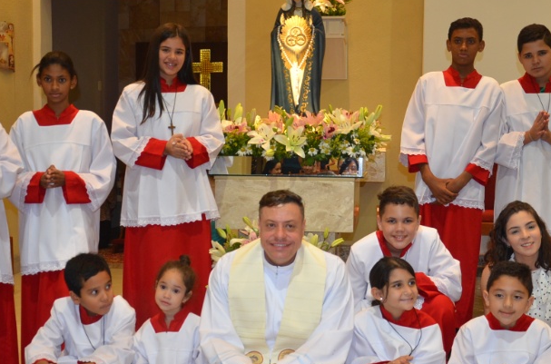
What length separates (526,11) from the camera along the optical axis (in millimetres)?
7402

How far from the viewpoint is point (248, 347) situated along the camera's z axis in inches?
134

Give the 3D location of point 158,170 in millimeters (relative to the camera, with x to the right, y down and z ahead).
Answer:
(-671, -67, 4429)

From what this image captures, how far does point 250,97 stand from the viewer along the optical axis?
8.42m

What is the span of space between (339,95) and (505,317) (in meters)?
5.13

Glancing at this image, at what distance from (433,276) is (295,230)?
98 cm

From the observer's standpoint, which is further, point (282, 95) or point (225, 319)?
point (282, 95)

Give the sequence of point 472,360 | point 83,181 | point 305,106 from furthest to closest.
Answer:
point 305,106
point 83,181
point 472,360

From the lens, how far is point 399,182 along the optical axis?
8.17 meters

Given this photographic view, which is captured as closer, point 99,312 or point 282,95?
point 99,312

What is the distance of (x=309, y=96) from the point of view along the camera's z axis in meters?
6.25

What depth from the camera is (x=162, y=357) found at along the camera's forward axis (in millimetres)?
3531

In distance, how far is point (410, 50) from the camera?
8.03 metres

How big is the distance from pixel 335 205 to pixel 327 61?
3.55 metres

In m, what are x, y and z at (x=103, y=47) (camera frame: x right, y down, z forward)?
(-2.35, -1.83, 10.61)

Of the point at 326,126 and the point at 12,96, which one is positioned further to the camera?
the point at 12,96

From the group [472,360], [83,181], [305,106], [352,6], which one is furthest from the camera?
[352,6]

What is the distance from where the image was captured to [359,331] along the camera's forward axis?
3.48 metres

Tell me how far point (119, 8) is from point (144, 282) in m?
7.34

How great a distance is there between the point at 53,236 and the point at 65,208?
16 centimetres

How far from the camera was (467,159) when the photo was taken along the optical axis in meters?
4.50

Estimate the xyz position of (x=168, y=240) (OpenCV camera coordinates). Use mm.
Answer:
(-619, 336, 4450)

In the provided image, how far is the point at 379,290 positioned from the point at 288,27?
132 inches
